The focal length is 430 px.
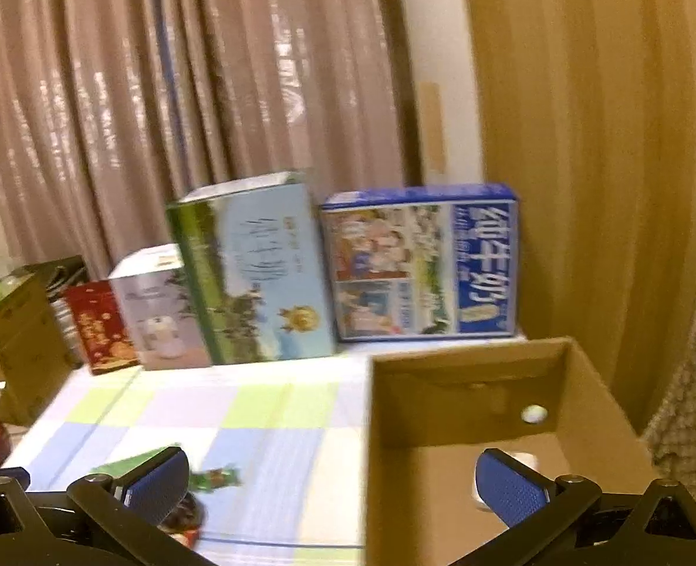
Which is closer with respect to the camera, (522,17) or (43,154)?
(522,17)

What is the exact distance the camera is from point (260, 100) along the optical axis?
56.42 inches

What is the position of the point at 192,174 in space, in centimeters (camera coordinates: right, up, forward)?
(-54.7, 40.1, 147.5)

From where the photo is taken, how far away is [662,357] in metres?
0.786

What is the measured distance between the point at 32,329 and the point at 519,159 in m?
1.469

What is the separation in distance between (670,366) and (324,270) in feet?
2.662

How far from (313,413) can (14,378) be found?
1.091 m

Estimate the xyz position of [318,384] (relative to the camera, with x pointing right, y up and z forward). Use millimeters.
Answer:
(-42, -145, 620)

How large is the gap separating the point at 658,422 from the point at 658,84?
66.4 cm

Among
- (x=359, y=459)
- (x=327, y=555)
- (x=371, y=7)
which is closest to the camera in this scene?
(x=327, y=555)

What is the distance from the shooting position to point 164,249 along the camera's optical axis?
27.22 inches

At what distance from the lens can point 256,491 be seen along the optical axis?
0.442 meters

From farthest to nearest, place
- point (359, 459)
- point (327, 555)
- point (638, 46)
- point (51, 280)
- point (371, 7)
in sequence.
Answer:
1. point (51, 280)
2. point (371, 7)
3. point (638, 46)
4. point (359, 459)
5. point (327, 555)

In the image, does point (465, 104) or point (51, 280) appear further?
point (51, 280)

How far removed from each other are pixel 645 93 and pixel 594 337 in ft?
1.587

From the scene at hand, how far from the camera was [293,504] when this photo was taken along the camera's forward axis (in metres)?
0.421

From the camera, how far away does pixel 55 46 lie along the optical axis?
1274 millimetres

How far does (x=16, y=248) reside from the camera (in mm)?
1629

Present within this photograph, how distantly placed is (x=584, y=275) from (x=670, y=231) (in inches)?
8.58

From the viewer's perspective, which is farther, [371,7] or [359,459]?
[371,7]

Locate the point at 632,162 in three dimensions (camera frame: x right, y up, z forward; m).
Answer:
(0.498, 0.231, 0.638)

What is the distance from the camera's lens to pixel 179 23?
1281 millimetres

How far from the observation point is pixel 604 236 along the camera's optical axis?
69.3 centimetres
